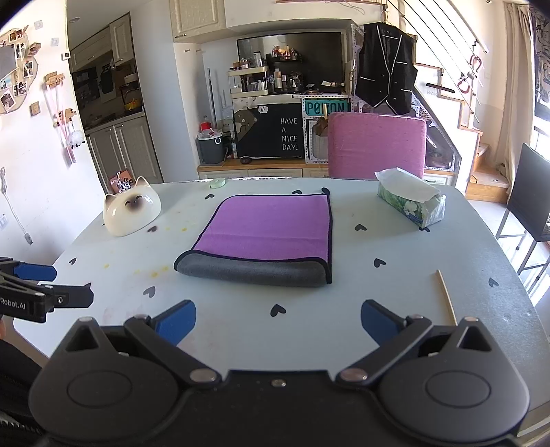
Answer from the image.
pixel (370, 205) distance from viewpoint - 0.6 m
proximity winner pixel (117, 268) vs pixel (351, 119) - pixel (117, 268)
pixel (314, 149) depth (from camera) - 2.0 m
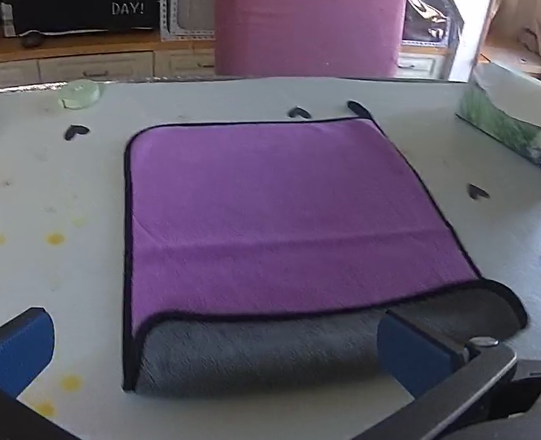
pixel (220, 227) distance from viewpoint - 0.4 m
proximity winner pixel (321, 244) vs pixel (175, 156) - pixel (321, 244)
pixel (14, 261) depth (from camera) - 0.3 m
